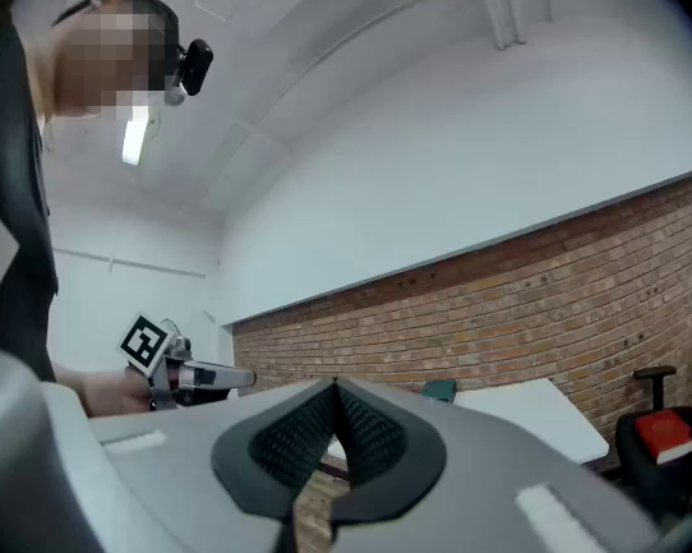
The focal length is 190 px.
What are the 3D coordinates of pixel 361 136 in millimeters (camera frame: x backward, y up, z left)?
(-1299, 1073, -130)

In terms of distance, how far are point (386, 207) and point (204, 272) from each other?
2.600 metres

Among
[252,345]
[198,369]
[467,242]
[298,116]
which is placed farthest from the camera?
[252,345]

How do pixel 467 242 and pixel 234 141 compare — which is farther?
pixel 234 141

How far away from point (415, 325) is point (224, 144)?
2.526 meters

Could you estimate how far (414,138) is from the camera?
1.043 m

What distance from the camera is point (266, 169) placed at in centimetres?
212.4

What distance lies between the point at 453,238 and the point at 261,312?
64.04 inches

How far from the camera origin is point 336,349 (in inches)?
51.16

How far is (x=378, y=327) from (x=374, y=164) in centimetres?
106.1

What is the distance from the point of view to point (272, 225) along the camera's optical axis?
1.788m

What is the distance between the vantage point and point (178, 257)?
84.34 inches

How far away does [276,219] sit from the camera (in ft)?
5.790

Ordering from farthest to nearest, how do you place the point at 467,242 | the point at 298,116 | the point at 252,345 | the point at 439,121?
1. the point at 252,345
2. the point at 298,116
3. the point at 439,121
4. the point at 467,242

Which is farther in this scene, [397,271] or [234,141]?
[234,141]

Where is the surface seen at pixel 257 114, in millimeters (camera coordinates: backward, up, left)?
(-1471, 1605, 844)

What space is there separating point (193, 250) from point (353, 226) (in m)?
2.510

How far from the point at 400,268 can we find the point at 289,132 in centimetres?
189.0

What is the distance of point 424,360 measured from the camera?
3.125 feet

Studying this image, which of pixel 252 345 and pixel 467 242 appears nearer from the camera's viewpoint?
pixel 467 242

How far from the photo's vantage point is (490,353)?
30.42 inches

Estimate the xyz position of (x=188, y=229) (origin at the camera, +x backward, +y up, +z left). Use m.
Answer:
(-2.339, 0.736, 2.338)

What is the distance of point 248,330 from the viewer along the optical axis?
205.1 centimetres
